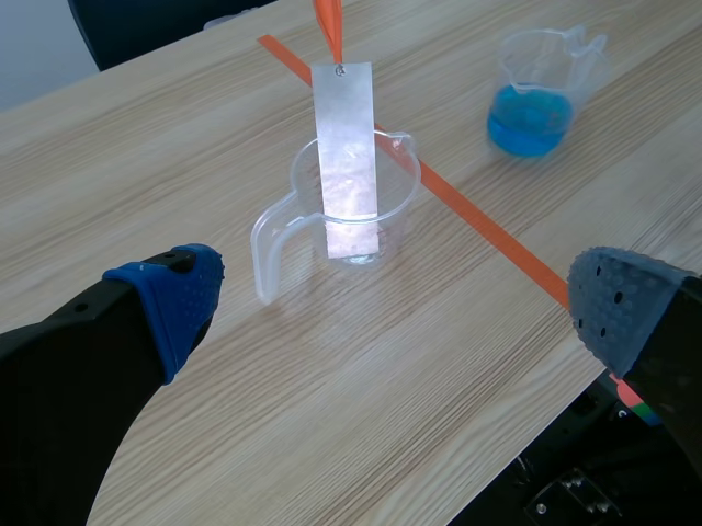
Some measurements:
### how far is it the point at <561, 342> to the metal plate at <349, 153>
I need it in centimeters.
approx 21.2 centimeters

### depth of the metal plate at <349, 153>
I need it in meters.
Its depth is about 0.317 meters.

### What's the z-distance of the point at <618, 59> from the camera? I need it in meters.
0.501 meters or so.

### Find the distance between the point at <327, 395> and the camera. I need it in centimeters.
About 30.6 centimeters from the camera.

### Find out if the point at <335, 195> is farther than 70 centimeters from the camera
No.

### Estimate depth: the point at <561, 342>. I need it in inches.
Around 12.7 inches.

